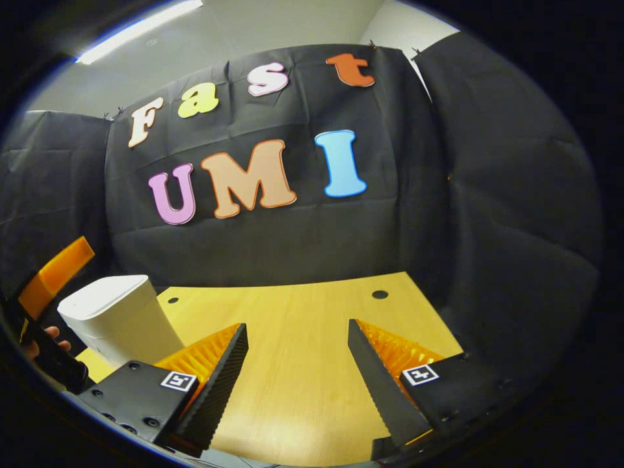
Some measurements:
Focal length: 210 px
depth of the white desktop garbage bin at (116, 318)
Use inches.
7.6 inches
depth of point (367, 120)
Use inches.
29.0 inches
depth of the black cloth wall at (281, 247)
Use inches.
33.0 inches
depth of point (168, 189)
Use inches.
32.2 inches
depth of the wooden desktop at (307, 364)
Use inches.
15.0 inches
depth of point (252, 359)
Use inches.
16.0 inches
